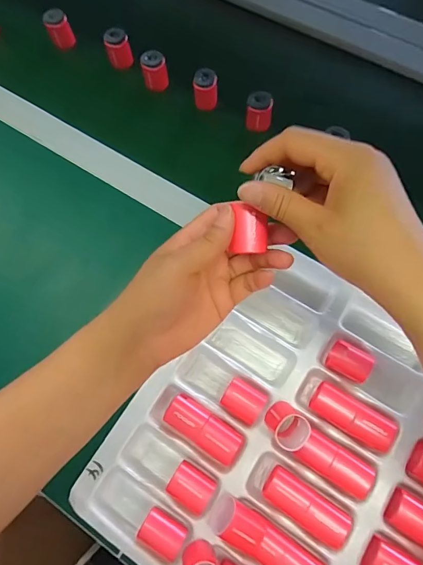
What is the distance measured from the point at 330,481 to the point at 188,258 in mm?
233

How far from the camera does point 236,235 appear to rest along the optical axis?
28.4cm

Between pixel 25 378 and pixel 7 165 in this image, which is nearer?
pixel 25 378

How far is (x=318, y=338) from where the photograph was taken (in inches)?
15.18

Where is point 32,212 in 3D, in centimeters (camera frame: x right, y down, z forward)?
(-31.1, -12.2, 67.6)

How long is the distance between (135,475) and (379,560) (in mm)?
214

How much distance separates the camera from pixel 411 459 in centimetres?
34.2

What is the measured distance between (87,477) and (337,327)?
0.898 ft

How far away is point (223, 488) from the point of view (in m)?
0.344

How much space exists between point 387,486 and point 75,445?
0.265 meters

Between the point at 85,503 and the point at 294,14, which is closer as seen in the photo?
the point at 85,503

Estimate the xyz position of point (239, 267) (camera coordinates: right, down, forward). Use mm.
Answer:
(23, -12, 310)

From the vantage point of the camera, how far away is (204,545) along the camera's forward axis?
32.6 cm

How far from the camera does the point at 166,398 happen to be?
1.229ft

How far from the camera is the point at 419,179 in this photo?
2.884 feet

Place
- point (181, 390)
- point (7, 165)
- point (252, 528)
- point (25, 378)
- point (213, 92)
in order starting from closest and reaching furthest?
1. point (25, 378)
2. point (252, 528)
3. point (181, 390)
4. point (213, 92)
5. point (7, 165)

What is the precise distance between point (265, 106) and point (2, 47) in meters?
0.443

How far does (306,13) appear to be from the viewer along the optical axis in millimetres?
672

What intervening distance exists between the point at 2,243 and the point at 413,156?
854 millimetres

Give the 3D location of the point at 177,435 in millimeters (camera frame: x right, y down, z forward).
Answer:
(-31, 140, 358)

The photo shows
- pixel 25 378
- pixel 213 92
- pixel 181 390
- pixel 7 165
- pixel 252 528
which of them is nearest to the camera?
pixel 25 378

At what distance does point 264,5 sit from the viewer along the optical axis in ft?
2.158

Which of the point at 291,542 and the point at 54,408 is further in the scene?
the point at 291,542
